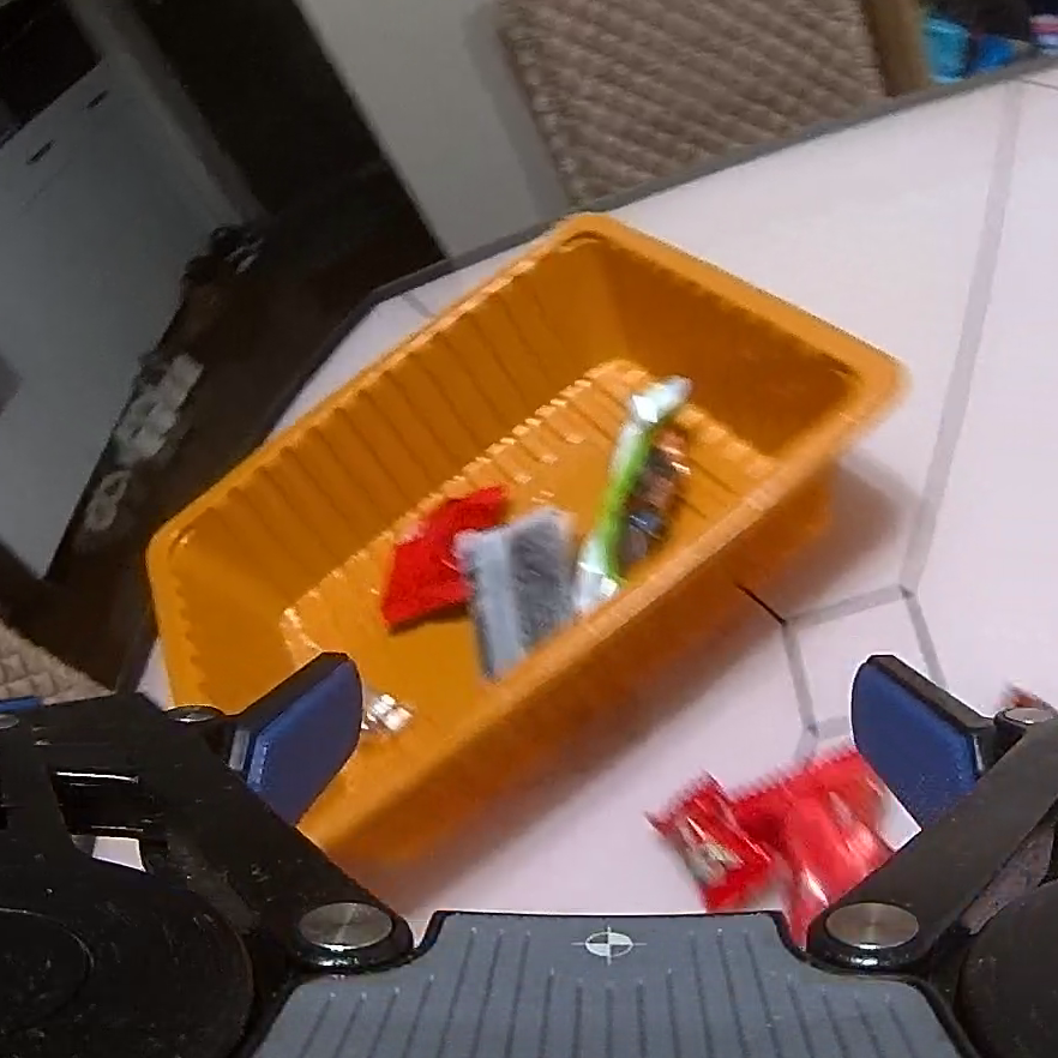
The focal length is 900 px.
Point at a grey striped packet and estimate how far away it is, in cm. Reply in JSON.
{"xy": [517, 577], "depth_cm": 34.2}
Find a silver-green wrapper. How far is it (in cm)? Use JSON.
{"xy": [629, 487], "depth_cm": 34.4}
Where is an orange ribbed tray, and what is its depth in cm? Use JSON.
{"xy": [215, 547], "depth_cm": 39.6}
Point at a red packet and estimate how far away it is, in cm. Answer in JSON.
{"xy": [437, 565], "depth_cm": 36.3}
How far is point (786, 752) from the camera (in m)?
0.28
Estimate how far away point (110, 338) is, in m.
2.32
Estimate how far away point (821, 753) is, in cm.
27.5
